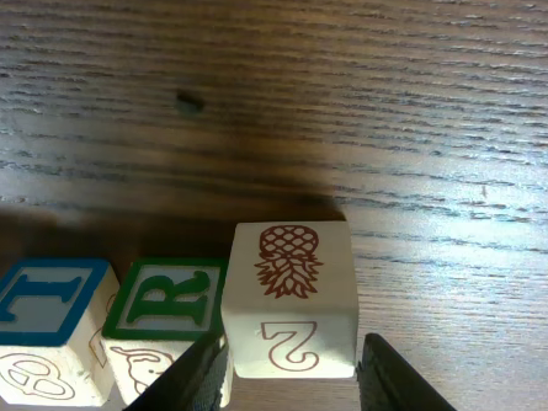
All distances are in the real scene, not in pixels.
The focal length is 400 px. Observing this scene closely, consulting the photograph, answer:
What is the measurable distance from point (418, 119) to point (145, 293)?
8.0cm

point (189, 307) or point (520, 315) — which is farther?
point (520, 315)

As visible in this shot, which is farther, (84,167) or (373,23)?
(84,167)

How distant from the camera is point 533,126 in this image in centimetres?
8.9

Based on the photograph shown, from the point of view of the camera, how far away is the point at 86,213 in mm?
113

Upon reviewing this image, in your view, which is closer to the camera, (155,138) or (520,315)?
(155,138)

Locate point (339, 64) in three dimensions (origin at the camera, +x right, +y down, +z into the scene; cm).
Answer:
(1.4, -3.0, 8.4)

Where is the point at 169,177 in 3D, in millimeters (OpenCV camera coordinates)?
(-27, -7, 104)

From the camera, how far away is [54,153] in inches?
4.02

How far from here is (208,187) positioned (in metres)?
0.10

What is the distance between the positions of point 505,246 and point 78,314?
11.8 centimetres

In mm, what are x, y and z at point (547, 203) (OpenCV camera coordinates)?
(71, 0, 101)

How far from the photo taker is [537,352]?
0.14 meters

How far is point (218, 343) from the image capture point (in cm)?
9.1

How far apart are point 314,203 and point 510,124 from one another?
5.0cm

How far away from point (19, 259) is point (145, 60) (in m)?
0.08

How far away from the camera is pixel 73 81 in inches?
3.56

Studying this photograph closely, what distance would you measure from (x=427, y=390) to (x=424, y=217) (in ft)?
0.17

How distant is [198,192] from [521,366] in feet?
0.44

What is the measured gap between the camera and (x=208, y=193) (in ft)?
0.35

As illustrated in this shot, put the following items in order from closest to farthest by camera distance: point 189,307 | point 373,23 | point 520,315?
point 373,23 → point 189,307 → point 520,315

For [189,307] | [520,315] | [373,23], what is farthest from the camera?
[520,315]

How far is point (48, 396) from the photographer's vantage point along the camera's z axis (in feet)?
0.37
